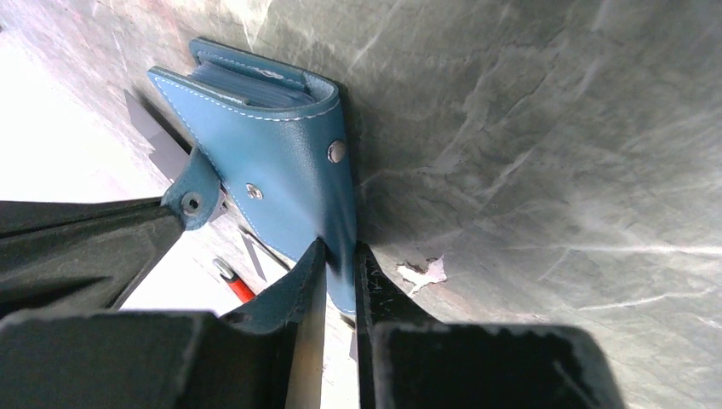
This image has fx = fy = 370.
jaw tip to the card holder at (266, 144) distance (centimeters) = 5.7
